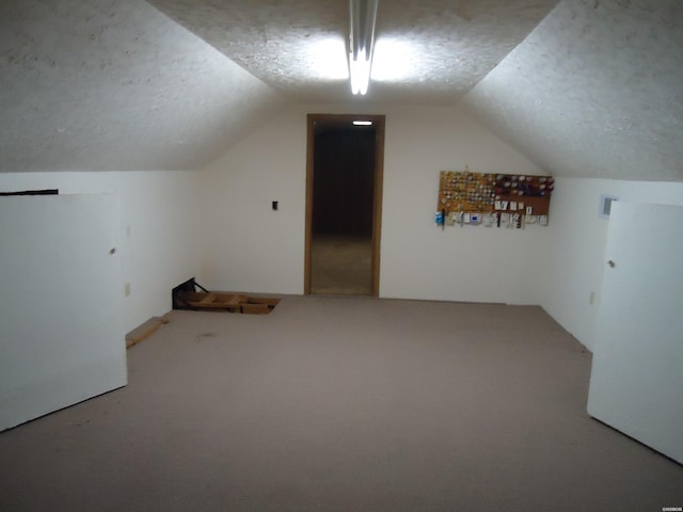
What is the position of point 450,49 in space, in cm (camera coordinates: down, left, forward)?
(-129, -68, 302)

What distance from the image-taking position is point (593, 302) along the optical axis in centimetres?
420

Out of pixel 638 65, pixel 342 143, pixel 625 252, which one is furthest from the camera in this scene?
pixel 342 143

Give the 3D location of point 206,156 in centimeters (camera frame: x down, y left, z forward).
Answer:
(-110, 149, 532)

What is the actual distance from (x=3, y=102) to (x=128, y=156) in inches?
64.6

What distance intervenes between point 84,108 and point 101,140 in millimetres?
570

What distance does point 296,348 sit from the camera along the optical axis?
4.13 metres

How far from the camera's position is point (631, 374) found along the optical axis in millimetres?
2844

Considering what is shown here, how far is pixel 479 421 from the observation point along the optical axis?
9.75ft

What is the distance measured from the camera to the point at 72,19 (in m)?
2.02

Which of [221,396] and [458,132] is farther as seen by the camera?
[458,132]

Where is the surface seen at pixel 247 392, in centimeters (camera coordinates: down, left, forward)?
(93, 64, 329)

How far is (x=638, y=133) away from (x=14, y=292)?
12.0 ft

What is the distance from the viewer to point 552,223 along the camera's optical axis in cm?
541

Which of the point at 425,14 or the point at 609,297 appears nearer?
the point at 425,14

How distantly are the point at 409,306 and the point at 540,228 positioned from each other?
1.75 m

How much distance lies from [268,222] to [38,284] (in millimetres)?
3159

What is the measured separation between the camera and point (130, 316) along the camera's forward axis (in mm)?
4309

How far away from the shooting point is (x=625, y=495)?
2328 millimetres

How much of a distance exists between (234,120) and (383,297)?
2.63 meters

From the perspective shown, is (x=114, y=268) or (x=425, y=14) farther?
(x=114, y=268)

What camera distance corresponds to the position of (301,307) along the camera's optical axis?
5.36 m

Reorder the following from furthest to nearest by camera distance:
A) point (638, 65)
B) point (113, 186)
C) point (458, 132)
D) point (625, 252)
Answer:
point (458, 132)
point (113, 186)
point (625, 252)
point (638, 65)
